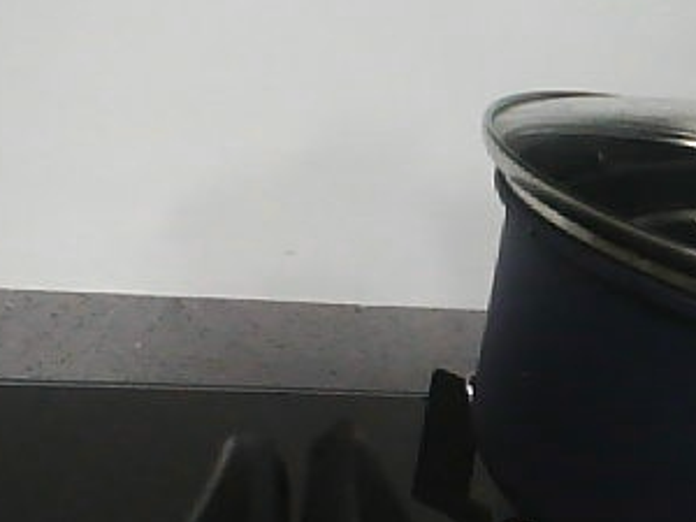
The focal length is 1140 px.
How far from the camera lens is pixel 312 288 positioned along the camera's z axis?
573 millimetres

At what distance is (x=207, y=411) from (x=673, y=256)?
0.838 ft

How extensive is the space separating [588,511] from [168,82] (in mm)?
307

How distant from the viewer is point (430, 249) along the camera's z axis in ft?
1.89

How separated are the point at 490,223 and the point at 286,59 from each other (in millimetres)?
135

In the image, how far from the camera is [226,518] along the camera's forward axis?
9.4 centimetres

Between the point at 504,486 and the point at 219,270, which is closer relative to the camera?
the point at 504,486

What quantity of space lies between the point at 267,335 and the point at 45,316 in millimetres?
102

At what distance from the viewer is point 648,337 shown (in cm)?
25.9

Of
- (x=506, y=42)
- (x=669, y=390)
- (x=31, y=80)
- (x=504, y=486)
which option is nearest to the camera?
(x=669, y=390)

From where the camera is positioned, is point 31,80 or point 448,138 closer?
point 31,80

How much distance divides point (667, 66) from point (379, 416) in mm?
229

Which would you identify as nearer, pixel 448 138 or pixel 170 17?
pixel 170 17

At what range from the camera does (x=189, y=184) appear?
0.54m

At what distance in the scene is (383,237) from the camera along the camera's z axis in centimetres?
56.9

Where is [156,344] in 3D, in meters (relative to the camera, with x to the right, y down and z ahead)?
(-0.086, 0.037, 0.511)

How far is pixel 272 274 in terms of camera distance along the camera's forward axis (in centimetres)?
56.6

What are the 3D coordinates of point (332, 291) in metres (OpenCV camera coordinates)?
(-0.008, 0.015, 0.575)

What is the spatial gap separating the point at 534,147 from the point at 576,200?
48mm

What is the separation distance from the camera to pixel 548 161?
30.8 centimetres

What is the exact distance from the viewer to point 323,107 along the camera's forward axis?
53.7cm

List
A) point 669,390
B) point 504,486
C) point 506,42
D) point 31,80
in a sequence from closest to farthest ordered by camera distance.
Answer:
point 669,390 → point 504,486 → point 31,80 → point 506,42

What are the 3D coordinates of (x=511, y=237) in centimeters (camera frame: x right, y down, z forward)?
(4.3, -0.6, 30.3)
